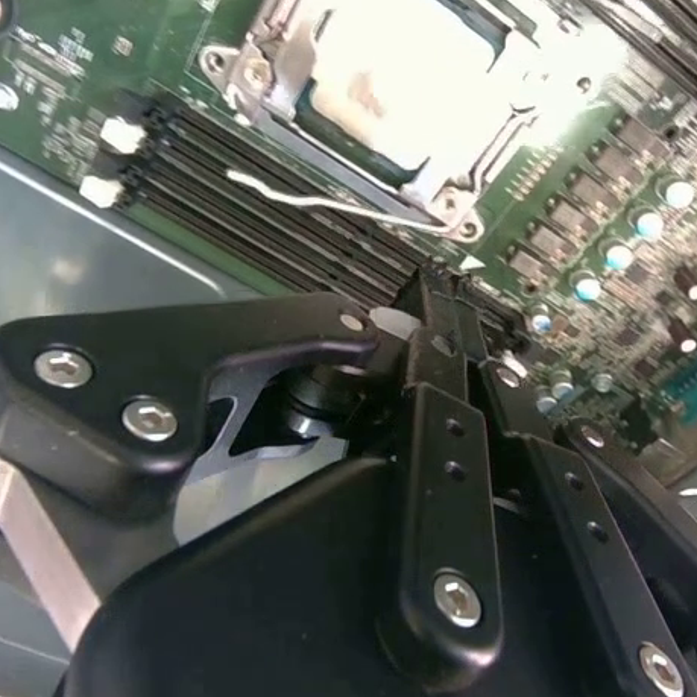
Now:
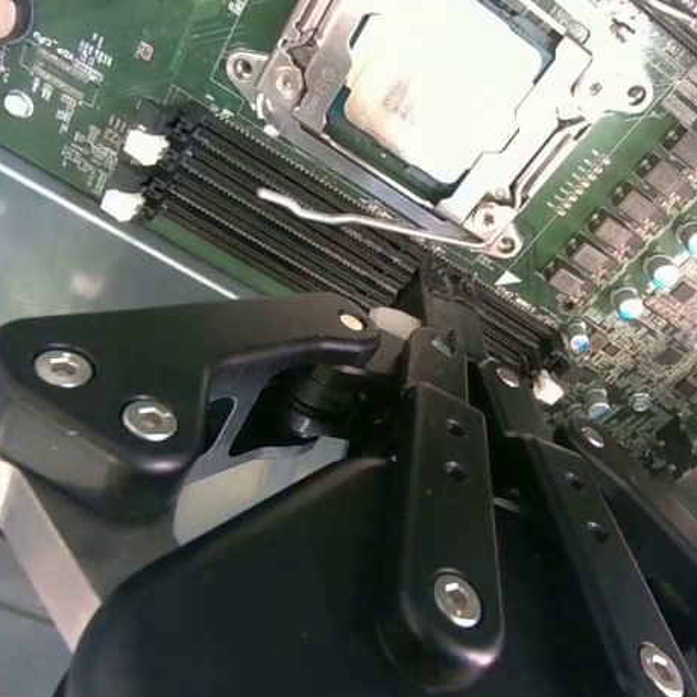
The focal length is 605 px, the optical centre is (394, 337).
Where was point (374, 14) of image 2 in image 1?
[336, 9]
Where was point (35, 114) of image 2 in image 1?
[19, 107]
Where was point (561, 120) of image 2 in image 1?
[514, 109]
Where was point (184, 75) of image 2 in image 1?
[160, 68]
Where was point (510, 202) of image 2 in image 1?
[470, 188]
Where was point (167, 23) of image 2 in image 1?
[144, 20]
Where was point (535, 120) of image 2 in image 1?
[490, 109]
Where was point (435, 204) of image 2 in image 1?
[398, 189]
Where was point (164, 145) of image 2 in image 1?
[142, 134]
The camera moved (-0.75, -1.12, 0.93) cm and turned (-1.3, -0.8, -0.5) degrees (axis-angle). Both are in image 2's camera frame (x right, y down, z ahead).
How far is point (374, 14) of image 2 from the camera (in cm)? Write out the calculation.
Same point in image 1: (336, 9)
Lens distortion: small
With the camera's turn undone = (336, 9) rotated by (1.3, 0.8, 0.5) degrees = (347, -9)
Disparity in x = 347 - 374 = -27 px
Pixels from centre = 347 - 394 = -47 px
Depth = (focal length * move right - pixels from centre * move ahead) / disparity = (605 * (-0.75) - (-47) * 0.93) / (-27) = (-453.75 - (-43.71)) / (-27) = -410.04 / (-27) = 15.2 cm
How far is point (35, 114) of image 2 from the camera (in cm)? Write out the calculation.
Same point in image 1: (19, 107)
Lens distortion: small
With the camera's turn undone = (19, 107) rotated by (1.3, 0.8, 0.5) degrees = (29, 90)
Disparity in y = 90 - 114 = -24 px
Pixels from centre = 90 - 337 = -247 px
Depth = (focal length * move down - pixels from centre * move ahead) / disparity = (605 * (-1.12) - (-247) * 0.93) / (-24) = (-677.6 - (-229.71)) / (-24) = -447.89 / (-24) = 18.7 cm
